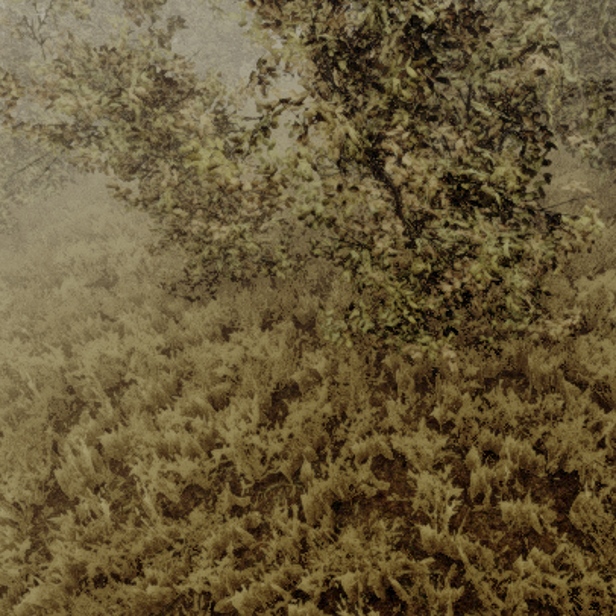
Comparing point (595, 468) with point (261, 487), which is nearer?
point (595, 468)

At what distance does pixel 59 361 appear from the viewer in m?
5.71

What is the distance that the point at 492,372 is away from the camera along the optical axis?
4.99 metres

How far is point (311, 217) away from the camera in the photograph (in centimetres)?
723

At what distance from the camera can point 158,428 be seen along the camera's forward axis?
202 inches

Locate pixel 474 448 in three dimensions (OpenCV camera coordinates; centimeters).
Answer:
(147, 122, 417)

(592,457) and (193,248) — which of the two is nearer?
(592,457)

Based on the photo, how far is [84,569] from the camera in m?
4.22

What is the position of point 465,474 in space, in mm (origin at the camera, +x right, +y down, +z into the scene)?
(1416, 1465, 4267)

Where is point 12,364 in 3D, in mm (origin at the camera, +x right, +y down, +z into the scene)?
(-3144, 588, 5731)

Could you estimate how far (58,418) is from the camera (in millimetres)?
5752

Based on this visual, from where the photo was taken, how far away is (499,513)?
3942 mm

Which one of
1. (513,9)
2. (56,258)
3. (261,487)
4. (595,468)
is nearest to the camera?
(513,9)

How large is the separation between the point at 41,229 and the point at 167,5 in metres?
5.33

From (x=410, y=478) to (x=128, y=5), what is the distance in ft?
17.3

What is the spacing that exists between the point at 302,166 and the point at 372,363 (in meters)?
2.71

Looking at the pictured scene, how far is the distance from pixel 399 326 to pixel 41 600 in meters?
3.33

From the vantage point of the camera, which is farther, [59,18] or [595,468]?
[59,18]

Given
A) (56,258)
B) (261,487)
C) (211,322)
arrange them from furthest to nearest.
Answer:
(56,258) > (211,322) > (261,487)

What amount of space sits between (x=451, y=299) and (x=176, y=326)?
372 cm

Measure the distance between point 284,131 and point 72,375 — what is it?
26.3 ft

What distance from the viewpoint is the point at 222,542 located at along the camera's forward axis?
13.6ft

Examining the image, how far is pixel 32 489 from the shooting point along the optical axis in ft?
16.1
